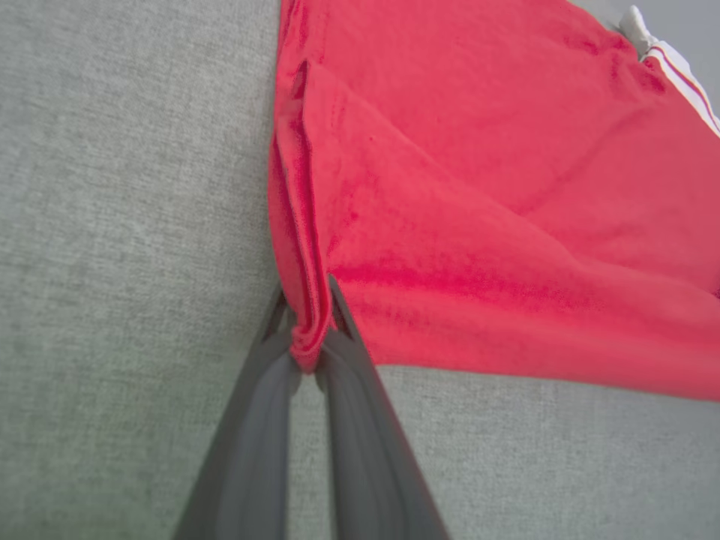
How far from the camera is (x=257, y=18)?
0.434 feet

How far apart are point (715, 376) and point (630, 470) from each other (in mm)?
71

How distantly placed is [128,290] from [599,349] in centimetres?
18.5

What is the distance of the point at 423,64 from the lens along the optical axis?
16.6 cm

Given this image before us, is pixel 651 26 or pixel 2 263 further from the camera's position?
pixel 651 26

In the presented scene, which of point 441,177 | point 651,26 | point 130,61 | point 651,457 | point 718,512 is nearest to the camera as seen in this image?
point 130,61

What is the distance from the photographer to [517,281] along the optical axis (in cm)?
15.5

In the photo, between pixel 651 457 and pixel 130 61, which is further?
pixel 651 457

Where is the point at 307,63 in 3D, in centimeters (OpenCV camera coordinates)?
(-1.9, -7.4, 12.8)

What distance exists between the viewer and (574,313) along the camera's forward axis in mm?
170

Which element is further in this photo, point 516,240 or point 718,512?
point 718,512

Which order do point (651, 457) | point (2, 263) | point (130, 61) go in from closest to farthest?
1. point (2, 263)
2. point (130, 61)
3. point (651, 457)

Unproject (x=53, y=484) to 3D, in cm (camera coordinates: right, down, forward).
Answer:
(-8.0, 5.7, 8.7)

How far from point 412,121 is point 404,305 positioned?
7.9 centimetres

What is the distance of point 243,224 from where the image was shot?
0.379ft

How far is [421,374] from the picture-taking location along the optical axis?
137mm

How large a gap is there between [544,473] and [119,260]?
174mm

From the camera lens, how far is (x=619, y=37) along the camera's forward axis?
0.260 metres

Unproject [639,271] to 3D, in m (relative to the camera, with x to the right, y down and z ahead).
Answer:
(0.140, 0.000, 0.199)

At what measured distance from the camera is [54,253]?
0.092m

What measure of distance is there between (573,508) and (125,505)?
16.7cm

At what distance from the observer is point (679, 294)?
20.1 centimetres

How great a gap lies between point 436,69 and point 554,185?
0.080 m
